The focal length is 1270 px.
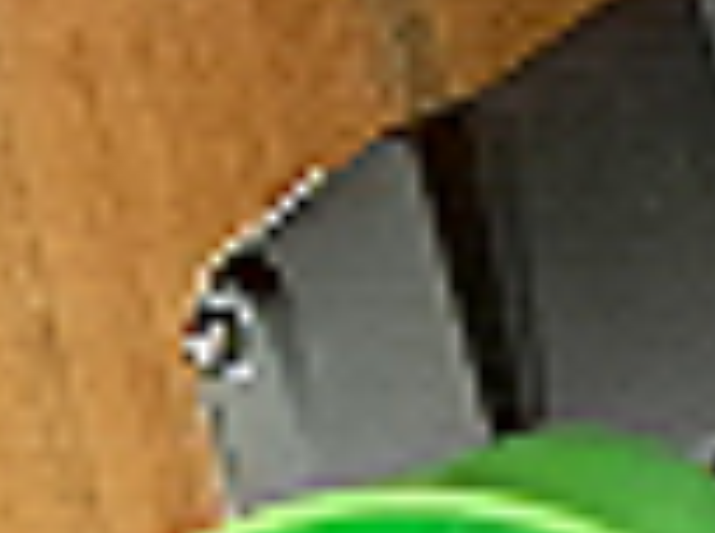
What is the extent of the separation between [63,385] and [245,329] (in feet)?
2.32

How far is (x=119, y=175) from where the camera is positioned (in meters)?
1.33

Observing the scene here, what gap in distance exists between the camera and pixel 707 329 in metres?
0.56

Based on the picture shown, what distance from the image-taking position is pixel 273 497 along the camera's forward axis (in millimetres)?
760

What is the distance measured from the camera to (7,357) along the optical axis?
1.50m

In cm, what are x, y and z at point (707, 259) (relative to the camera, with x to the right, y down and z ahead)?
(15.9, -0.3, 56.3)

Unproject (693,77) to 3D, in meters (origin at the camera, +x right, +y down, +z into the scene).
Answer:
(0.157, -0.090, 0.582)

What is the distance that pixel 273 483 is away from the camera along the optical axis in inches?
29.93

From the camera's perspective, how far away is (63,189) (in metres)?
1.40

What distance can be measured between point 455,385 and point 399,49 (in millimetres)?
462

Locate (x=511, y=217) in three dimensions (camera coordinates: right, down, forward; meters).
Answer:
(0.082, -0.026, 0.676)

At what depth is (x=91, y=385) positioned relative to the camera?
1.39 metres

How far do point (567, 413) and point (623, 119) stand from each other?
0.15 m

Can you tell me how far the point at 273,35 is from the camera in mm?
1152

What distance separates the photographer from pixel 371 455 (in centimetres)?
69.5
